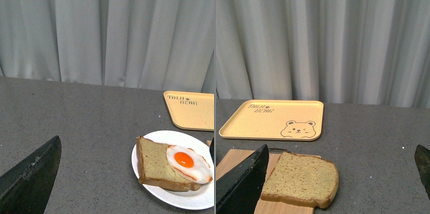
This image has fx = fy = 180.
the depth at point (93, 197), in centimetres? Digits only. 33.6
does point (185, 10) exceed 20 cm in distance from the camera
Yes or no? yes
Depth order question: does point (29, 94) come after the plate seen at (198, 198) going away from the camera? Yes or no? yes
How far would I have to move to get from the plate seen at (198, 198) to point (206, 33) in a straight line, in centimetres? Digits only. 51.6
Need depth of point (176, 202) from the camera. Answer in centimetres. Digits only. 30.6
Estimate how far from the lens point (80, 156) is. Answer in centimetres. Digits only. 42.3
